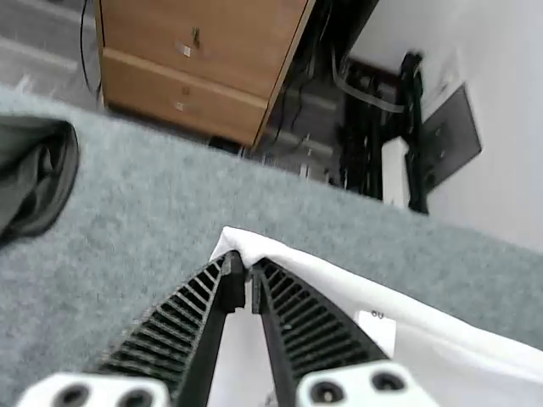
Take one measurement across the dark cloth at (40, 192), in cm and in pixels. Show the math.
Physical size ≈ 9.7 cm
Edge pixels: (40, 117), (40, 234)
Size in pixels = 234 - 117 = 117 px
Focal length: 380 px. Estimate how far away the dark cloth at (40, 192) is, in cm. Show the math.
Depth = focal length * physical size / size in pixels = 380 * 9.7 / 117 = 31.5 cm
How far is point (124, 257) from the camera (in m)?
0.317
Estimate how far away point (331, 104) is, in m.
1.519
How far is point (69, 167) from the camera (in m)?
0.331
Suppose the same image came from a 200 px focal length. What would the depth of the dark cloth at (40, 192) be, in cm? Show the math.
Depth = focal length * physical size / size in pixels = 200 * 9.7 / 117 = 16.6 cm
